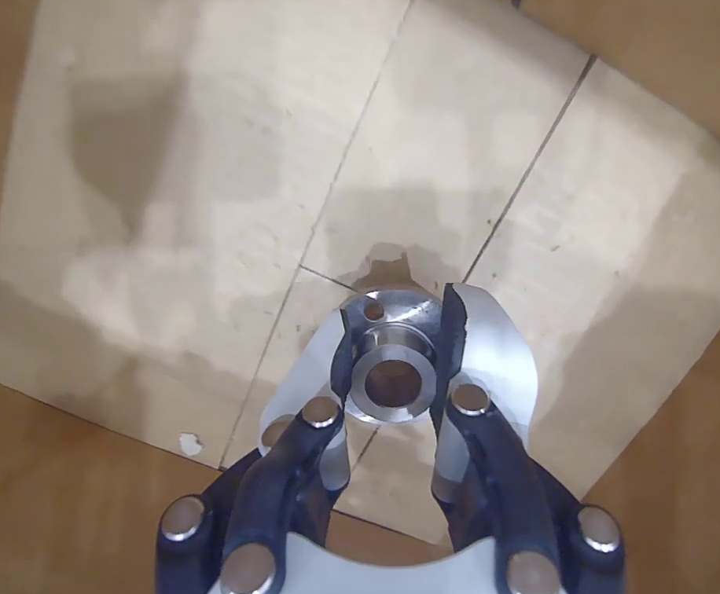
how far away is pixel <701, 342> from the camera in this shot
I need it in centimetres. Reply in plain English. From the viewpoint of this photo, pixel <701, 342> is 14.5 centimetres away.
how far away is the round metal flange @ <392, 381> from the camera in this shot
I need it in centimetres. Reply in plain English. From the viewpoint of this photo, the round metal flange @ <392, 381> is 11.6 centimetres away.
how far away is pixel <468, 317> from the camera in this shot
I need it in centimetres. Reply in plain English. From the viewpoint of this photo, pixel <468, 317> is 10.5 centimetres away.
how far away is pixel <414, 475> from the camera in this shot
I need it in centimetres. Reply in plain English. From the viewpoint of this photo, pixel <414, 475> is 17.6 centimetres away.
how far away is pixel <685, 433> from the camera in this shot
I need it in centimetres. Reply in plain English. From the viewpoint of this photo, pixel <685, 433> is 13.7 centimetres away.
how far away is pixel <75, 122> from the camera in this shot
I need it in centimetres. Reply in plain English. From the viewpoint of this photo, pixel <75, 122> is 14.0 centimetres away.
